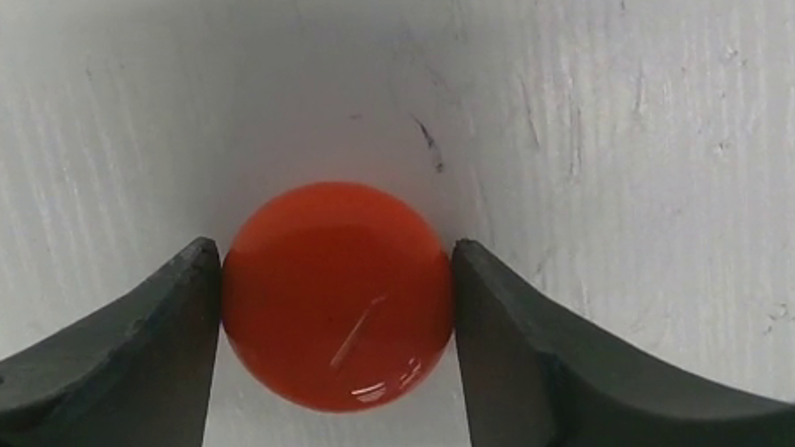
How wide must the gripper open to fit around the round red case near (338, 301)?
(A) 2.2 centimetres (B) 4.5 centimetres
(B)
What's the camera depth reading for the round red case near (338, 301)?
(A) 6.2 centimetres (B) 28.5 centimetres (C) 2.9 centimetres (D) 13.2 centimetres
(D)
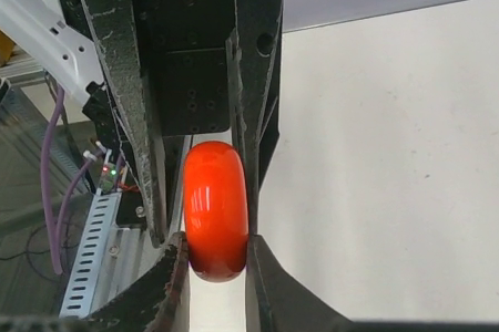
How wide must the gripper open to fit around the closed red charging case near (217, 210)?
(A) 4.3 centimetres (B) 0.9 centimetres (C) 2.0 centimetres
(C)
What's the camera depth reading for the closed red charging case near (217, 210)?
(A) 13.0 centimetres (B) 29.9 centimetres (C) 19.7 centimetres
(A)
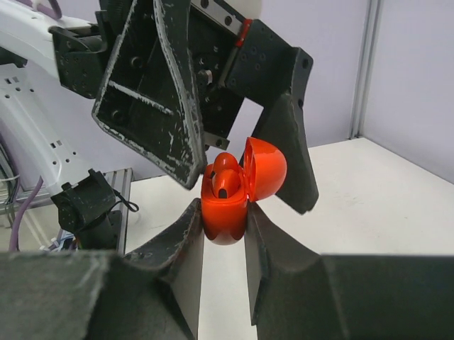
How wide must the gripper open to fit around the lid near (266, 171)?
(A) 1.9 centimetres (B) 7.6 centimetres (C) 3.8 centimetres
(A)
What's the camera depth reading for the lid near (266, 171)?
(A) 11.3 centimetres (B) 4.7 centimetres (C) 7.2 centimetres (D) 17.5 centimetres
(A)
